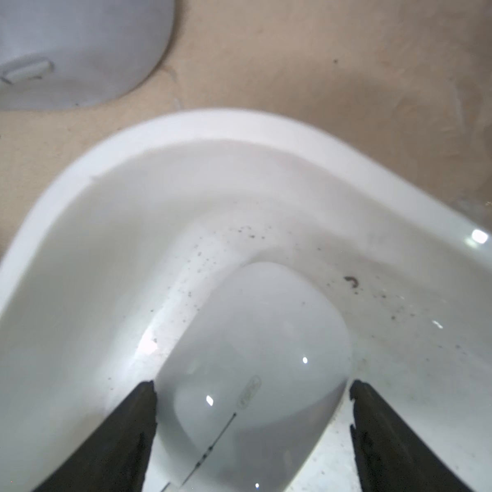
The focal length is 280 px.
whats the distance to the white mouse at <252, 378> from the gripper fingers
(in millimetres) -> Close to 10 millimetres.
